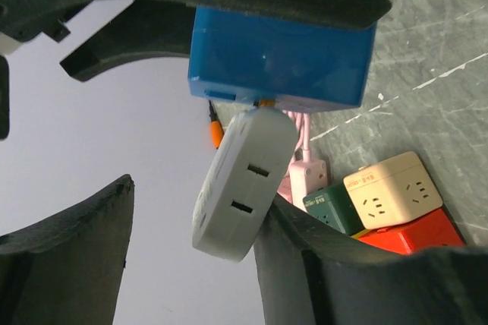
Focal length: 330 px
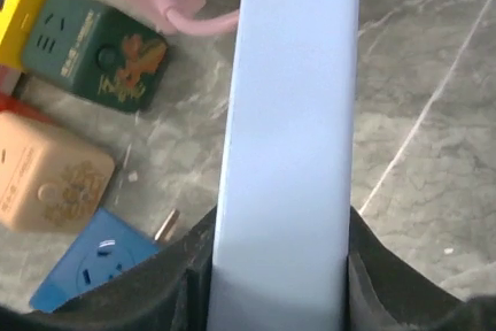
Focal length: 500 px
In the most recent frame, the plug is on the left.
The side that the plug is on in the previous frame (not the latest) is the right.
